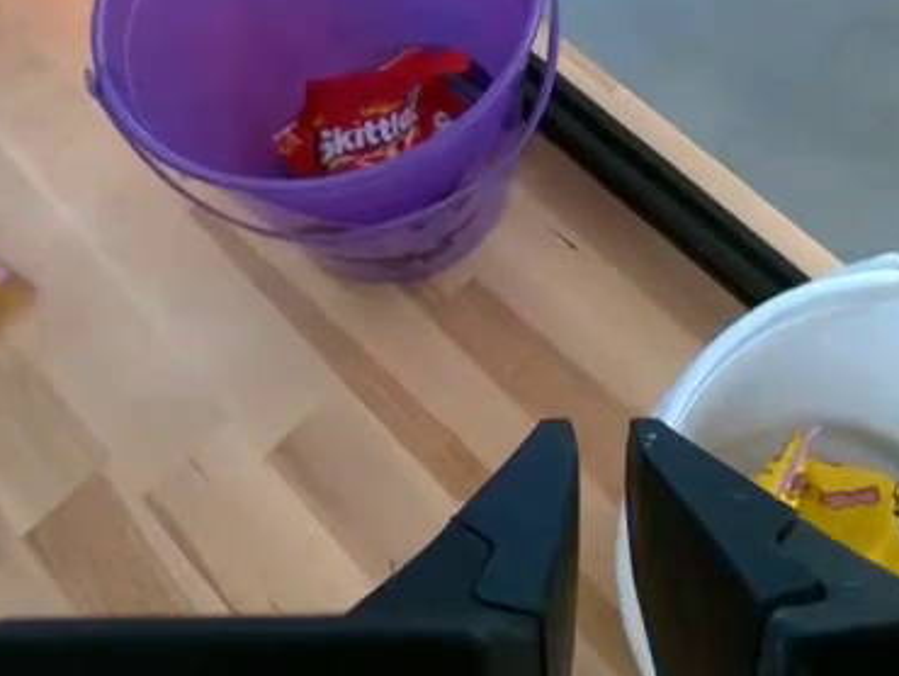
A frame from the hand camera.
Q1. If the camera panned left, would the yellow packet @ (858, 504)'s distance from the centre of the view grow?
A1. Yes

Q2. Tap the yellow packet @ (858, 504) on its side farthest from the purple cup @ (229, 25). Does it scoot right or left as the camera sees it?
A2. Left

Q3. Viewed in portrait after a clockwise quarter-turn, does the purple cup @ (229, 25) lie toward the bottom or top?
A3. Top

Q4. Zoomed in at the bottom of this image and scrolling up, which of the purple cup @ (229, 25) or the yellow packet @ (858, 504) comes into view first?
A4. The yellow packet

